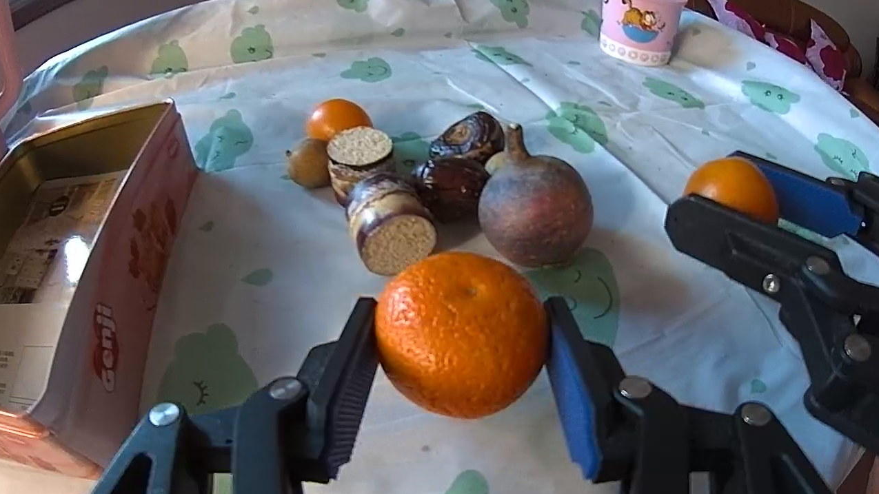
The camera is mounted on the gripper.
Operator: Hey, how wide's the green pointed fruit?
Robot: I can't tell, because I don't see any green pointed fruit.
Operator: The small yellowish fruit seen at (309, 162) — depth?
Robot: That's 202 mm.
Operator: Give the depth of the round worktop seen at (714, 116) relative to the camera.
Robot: Somewhere near 320 mm.
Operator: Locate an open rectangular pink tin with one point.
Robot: (149, 227)
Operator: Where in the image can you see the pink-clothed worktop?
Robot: I can't find the pink-clothed worktop in this picture.
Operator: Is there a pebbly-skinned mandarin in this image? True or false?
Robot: True.
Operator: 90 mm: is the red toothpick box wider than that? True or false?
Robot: I can't find the red toothpick box in this picture.
